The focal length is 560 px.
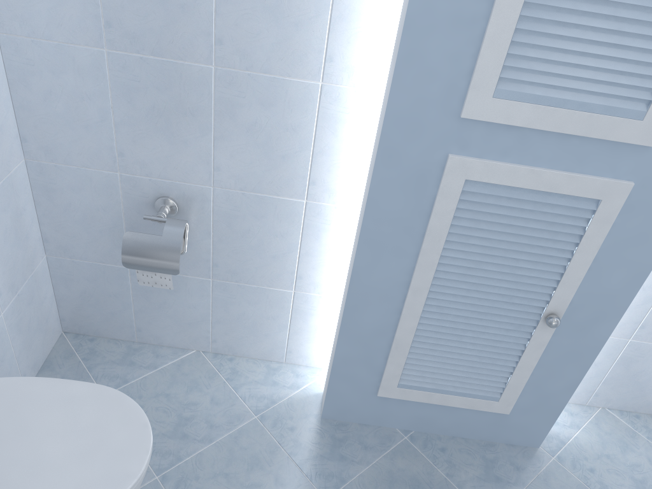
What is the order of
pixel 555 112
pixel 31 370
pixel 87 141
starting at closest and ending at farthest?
pixel 555 112 → pixel 87 141 → pixel 31 370

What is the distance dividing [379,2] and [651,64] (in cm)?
55

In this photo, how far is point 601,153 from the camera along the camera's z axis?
1.17 metres

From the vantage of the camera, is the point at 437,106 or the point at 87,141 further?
the point at 87,141

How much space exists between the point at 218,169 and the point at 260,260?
31 centimetres

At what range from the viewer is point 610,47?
3.42ft

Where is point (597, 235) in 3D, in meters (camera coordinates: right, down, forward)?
(0.62, -0.02, 1.28)

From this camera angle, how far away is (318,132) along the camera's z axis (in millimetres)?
1402

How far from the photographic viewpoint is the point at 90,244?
1.67 m

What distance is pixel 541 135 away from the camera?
3.79ft

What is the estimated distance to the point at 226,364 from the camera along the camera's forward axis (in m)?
1.89

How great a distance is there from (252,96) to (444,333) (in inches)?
31.0

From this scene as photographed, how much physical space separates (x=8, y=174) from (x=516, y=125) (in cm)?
123

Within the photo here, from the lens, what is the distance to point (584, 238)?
4.23ft

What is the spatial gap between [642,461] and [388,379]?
0.90 meters

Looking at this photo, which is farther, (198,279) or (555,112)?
(198,279)

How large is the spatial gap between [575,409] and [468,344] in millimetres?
690

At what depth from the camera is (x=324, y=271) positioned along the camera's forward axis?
167 centimetres

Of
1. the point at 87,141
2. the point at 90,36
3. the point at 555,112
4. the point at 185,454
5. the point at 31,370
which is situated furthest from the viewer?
the point at 31,370

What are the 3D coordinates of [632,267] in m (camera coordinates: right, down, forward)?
(0.73, 0.05, 1.34)

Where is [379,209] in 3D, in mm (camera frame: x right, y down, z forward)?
(121, -81, 1289)

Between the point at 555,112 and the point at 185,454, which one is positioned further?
the point at 185,454

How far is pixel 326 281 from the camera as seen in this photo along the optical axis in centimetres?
169
